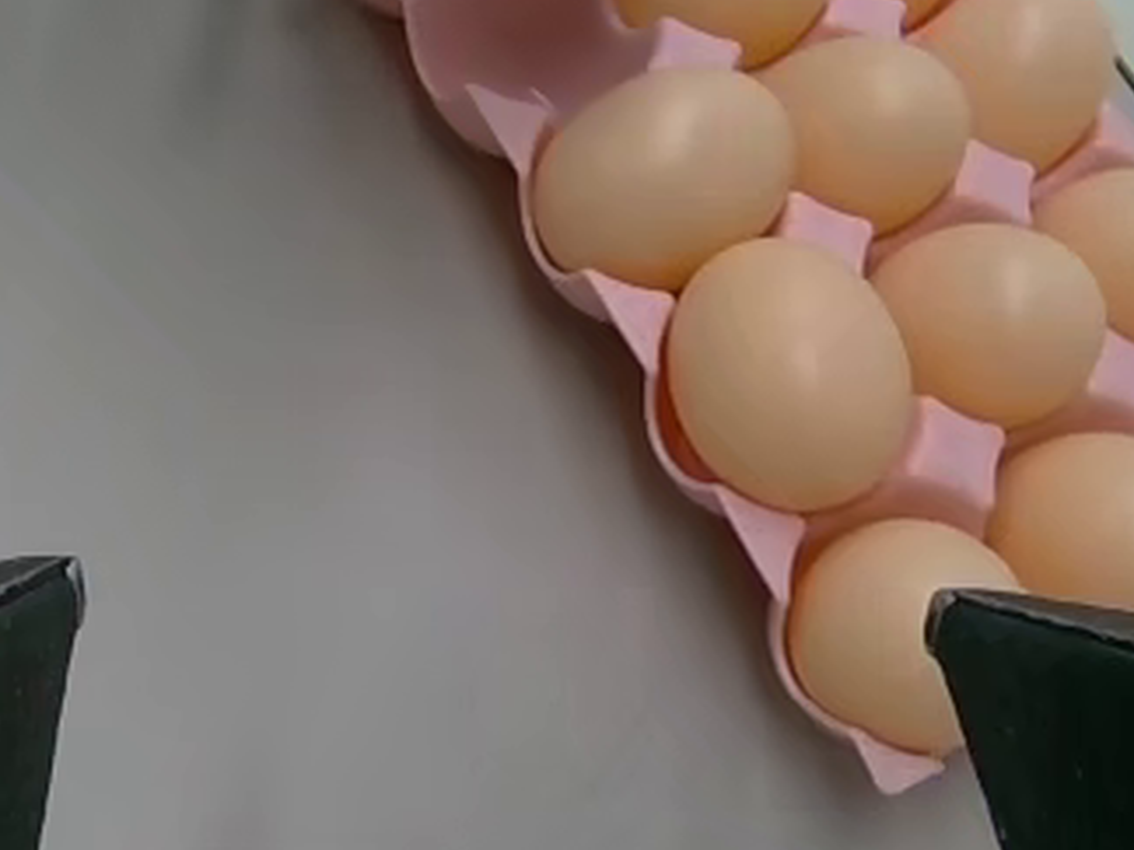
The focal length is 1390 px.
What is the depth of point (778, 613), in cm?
23.4
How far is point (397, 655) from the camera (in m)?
0.243
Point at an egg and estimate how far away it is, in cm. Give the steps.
Pixel: (785, 355)
Endpoints: (724, 250), (848, 497)
Size in the image = √((848 - 724)² + (497 - 250)²) = 276 px
Actual size ≈ 4.8 cm
Distance from the camera = focal length · actual size / size in the image = 1390 · 4.8 / 276 = 24.2 cm
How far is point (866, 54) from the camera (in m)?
0.263
